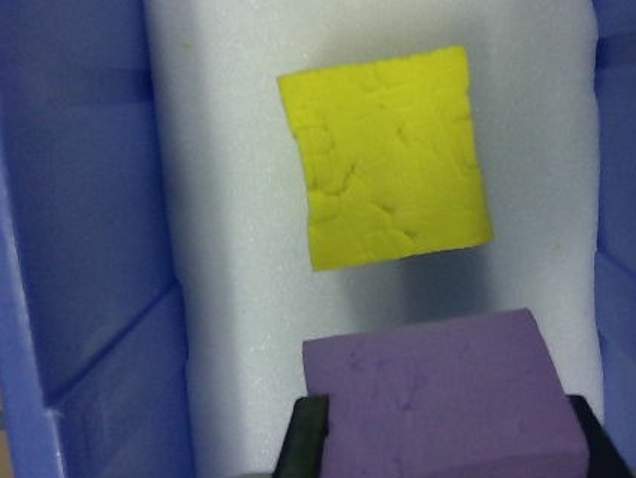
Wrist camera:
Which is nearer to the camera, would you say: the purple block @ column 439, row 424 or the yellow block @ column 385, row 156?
purple block
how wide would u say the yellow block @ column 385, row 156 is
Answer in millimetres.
53
